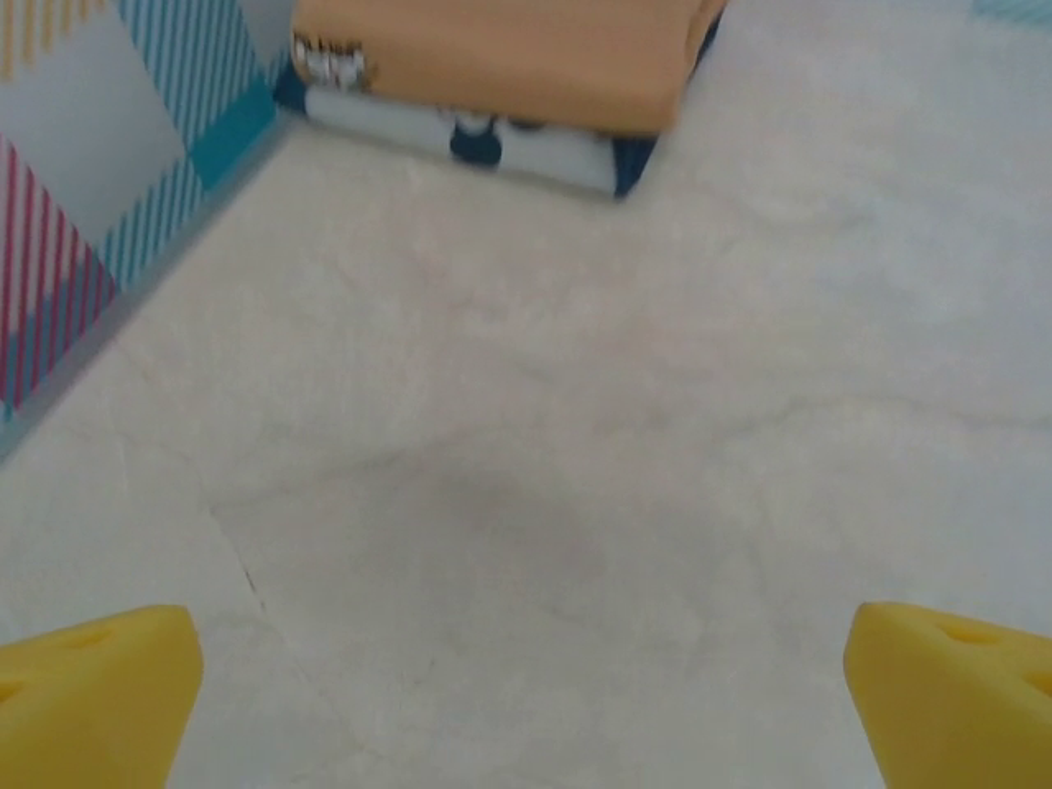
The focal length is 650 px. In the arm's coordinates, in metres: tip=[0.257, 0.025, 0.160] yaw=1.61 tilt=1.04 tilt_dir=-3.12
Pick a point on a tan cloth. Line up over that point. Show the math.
Tan cloth: pixel (589, 64)
Going straight down, the gripper lands at: (506, 742)
Error right in the image ≈ 0.038 m
Error up in the image ≈ 0.279 m
Image right, in the arm's axes = (cos(yaw), sin(yaw)) = (cos(1.61), sin(1.61)) = (-0.039, 0.999)
Image up, in the arm's axes = (-sin(yaw), cos(yaw)) = (-0.999, -0.039)
Move = error right * image right + error up * image up = 0.038 * (-0.039, 0.999) + 0.279 * (-0.999, -0.039) = (-0.280, 0.027) m
New position = tip + move = (0.257, 0.025) + (-0.280, 0.027) = (-0.023, 0.052) m
Distance to move = sqrt((-0.280)^2 + 0.027^2) = 0.281 m
Lined up already (within 0.02 m)? 0.281 >= 0.02, so no
